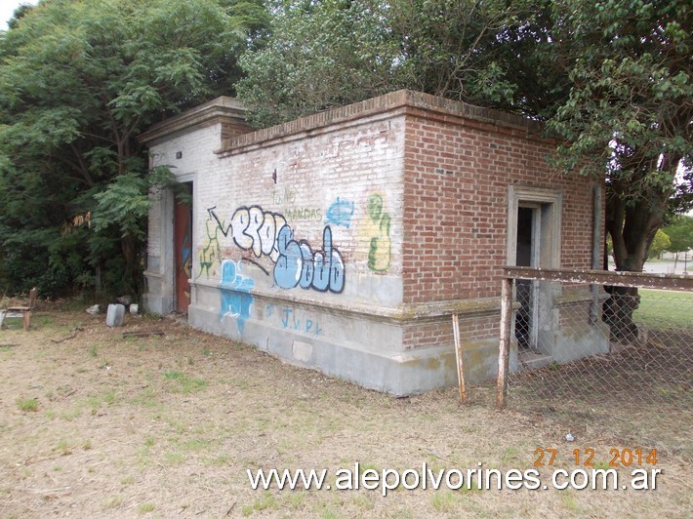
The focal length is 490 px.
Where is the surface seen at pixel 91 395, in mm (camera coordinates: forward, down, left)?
(5730, 1590, 2980)

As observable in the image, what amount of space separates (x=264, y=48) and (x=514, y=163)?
7945 millimetres

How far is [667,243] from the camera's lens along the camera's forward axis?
36.0 m

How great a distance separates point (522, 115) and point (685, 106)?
2.19m

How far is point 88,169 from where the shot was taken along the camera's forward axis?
11766mm

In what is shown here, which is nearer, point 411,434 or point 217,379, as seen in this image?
point 411,434

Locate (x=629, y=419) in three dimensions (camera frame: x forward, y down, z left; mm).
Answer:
(4988, 1622, -2872)

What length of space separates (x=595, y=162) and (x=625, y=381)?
2.91 m

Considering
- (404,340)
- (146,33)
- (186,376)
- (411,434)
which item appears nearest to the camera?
(411,434)

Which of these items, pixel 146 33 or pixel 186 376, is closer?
pixel 186 376

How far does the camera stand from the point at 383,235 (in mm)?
5758

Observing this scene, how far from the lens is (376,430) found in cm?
466

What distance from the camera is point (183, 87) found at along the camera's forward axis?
9.93m

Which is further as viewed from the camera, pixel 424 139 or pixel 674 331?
pixel 674 331

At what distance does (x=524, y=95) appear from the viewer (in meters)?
7.82

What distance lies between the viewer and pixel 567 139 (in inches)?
235

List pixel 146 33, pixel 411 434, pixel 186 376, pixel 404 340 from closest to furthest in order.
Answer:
pixel 411 434 < pixel 404 340 < pixel 186 376 < pixel 146 33

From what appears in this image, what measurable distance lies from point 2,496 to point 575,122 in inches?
256

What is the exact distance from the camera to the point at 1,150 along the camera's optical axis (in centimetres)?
958

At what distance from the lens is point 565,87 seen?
22.5 feet

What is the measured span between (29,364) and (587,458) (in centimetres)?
725

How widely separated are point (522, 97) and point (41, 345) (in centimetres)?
898

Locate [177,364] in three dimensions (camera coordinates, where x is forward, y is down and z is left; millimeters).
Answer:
(7191, 1537, 2481)
